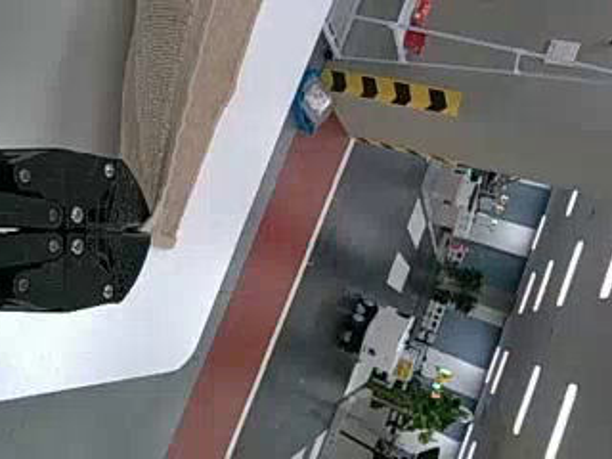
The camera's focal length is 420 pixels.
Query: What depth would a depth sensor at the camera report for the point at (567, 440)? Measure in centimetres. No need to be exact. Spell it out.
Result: four hundred eighty-eight centimetres
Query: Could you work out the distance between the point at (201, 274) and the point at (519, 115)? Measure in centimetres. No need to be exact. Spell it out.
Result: one hundred ninety-four centimetres
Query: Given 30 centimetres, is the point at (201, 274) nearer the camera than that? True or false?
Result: false
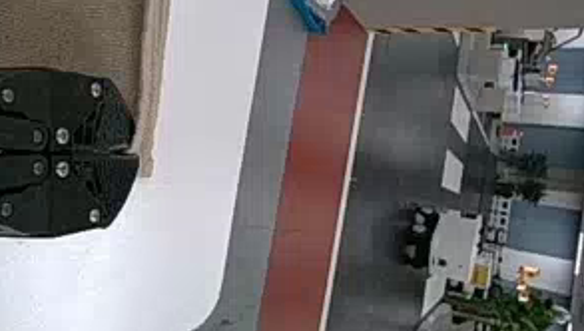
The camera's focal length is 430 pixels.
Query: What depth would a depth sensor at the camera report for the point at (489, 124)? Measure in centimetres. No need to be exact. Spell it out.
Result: one thousand sixty-three centimetres
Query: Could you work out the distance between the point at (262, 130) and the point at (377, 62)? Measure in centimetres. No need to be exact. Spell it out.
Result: one hundred sixty-two centimetres
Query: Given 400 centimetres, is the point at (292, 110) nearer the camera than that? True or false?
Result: true
